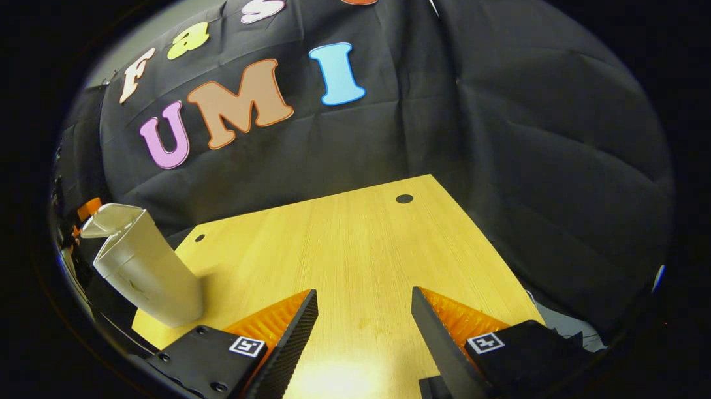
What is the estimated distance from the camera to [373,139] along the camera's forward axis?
0.830 meters

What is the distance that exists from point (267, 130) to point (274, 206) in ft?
1.208

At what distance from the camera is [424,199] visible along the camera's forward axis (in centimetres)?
65.2

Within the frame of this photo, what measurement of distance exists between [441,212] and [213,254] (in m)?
0.745

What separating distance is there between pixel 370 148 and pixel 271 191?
17.82 inches

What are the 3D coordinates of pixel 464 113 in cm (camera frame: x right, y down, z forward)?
(48.8, -45.6, 81.8)

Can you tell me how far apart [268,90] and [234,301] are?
791mm

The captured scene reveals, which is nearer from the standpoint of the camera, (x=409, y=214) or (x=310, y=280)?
(x=310, y=280)

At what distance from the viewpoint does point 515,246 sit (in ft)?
2.660

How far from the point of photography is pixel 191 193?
73.4cm

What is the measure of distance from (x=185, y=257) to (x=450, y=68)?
1425 mm

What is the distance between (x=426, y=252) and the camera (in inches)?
16.71

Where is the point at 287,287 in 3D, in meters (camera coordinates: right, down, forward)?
(-0.149, 0.214, 0.412)

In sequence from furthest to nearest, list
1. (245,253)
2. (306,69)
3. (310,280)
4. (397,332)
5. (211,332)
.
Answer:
1. (306,69)
2. (245,253)
3. (310,280)
4. (397,332)
5. (211,332)

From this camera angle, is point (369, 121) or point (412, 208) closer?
point (412, 208)

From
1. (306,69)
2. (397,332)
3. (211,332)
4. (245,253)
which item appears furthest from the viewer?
(306,69)

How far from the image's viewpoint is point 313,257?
1.631 feet

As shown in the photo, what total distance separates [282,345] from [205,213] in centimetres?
98.6

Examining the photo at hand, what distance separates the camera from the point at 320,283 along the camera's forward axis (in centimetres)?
40.7

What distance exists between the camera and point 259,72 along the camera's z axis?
2.036 ft

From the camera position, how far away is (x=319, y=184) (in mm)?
877

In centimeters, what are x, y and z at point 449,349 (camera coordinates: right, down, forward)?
(4.3, 7.6, 6.7)

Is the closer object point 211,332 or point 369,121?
point 211,332
